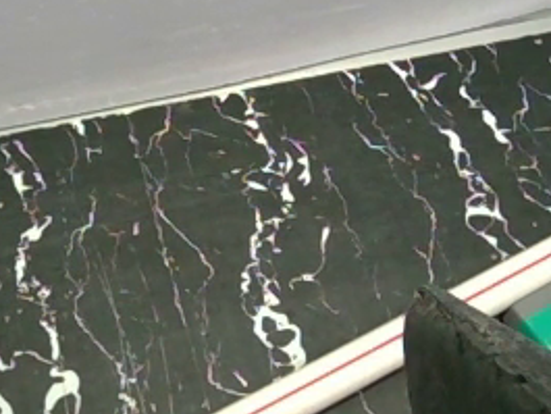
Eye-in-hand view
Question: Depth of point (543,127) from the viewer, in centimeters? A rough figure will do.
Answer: Close to 63 cm.

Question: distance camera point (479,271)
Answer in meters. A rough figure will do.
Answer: That's 0.57 m.

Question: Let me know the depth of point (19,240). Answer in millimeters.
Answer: Maybe 534 mm.

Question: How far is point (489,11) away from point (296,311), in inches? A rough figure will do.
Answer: Roughly 11 in in a straight line.

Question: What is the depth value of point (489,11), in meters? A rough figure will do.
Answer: Looks like 0.67 m.

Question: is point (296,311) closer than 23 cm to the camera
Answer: no

